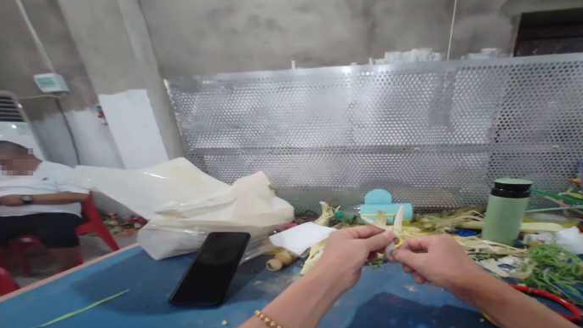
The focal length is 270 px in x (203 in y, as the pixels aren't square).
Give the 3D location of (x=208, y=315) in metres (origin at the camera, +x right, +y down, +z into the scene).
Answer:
(-0.116, 0.266, 0.330)

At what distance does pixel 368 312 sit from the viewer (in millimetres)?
286

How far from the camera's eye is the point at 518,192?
43.6 centimetres

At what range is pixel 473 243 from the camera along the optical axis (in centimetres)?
45.3

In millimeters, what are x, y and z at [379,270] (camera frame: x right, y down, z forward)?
(150, 239, 401)

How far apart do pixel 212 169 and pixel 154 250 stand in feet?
1.32

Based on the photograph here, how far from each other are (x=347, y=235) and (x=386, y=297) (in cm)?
14.8

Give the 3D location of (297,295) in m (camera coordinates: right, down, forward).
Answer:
(0.003, 0.169, 0.232)

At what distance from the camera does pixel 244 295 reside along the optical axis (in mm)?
368

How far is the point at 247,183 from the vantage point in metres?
0.43

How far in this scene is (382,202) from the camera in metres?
0.70

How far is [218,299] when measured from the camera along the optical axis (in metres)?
0.36

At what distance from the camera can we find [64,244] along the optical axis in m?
2.25

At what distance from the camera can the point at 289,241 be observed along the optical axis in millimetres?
507
